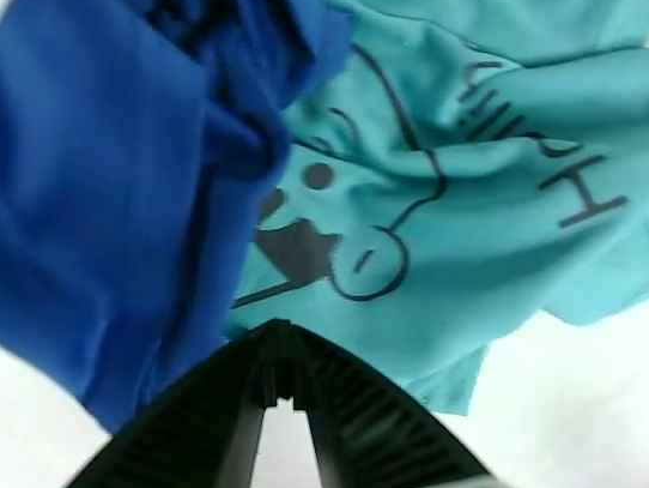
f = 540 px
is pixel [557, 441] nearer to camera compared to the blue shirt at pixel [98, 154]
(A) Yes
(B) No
B
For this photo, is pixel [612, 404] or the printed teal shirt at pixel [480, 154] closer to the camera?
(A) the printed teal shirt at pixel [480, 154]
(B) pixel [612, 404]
A
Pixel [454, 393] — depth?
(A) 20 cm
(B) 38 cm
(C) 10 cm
A
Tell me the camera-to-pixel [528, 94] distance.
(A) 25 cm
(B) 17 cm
B
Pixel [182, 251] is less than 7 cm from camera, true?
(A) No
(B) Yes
A
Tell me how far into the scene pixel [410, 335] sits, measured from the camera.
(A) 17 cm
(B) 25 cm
A
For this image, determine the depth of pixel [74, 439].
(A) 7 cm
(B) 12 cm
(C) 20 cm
C
